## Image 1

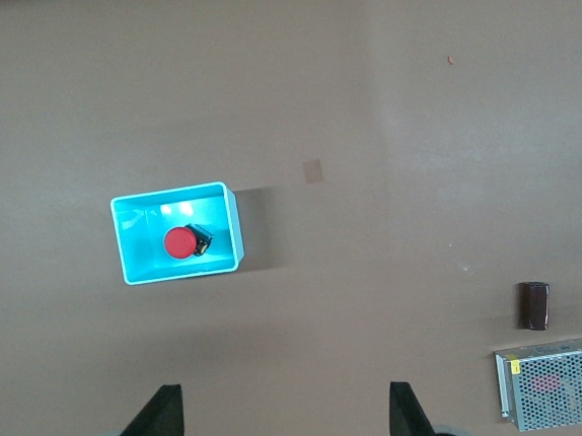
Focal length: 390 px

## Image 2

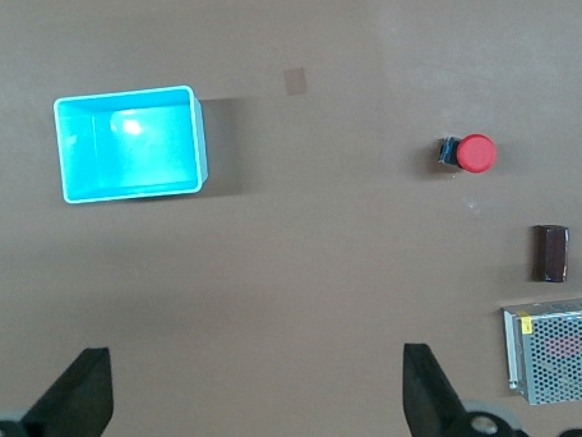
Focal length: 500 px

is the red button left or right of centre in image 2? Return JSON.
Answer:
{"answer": "right"}
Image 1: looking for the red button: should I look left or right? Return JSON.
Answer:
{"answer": "left"}
